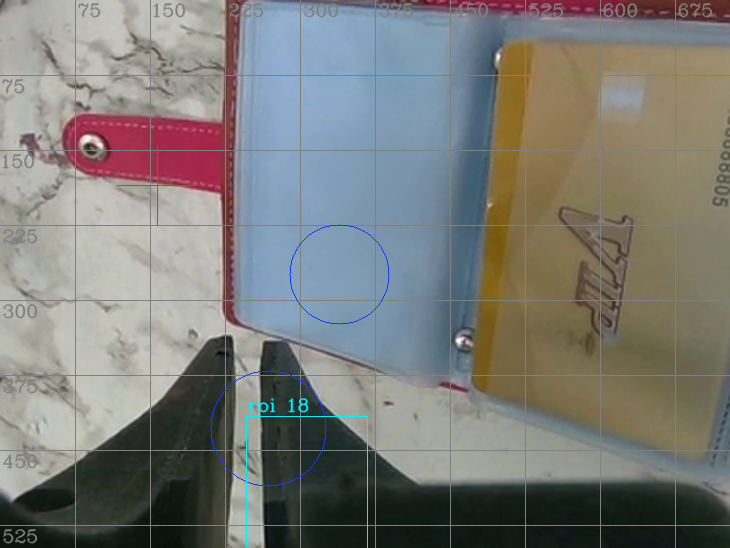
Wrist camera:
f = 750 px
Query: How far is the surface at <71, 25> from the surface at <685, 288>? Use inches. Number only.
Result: 8
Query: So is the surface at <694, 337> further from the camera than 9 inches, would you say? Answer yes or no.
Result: No.
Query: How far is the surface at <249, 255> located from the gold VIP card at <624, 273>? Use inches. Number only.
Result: 4
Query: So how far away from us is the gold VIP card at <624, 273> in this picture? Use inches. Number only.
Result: 7
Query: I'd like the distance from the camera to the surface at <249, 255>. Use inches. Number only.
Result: 9
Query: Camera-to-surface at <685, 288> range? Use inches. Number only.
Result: 6
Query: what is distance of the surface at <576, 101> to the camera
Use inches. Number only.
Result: 6
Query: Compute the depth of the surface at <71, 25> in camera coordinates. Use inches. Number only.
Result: 9
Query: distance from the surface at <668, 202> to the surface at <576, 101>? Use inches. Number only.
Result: 1
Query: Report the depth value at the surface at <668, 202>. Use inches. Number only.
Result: 6
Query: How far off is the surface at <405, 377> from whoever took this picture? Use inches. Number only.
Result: 8
